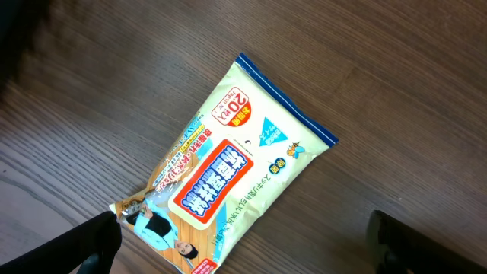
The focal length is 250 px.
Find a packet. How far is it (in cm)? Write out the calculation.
Location: (249, 141)
Edge pixels: (152, 248), (287, 98)
Size in the image = sqrt((287 - 152)^2 + (248 - 98)^2) = 202 px
Real size: about 20.9 cm
Depth = focal length * real size / size in the image = 250 * 20.9 / 202 = 25.9 cm
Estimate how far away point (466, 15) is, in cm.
25.9
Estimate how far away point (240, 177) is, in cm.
25.8
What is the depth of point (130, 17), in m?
0.272
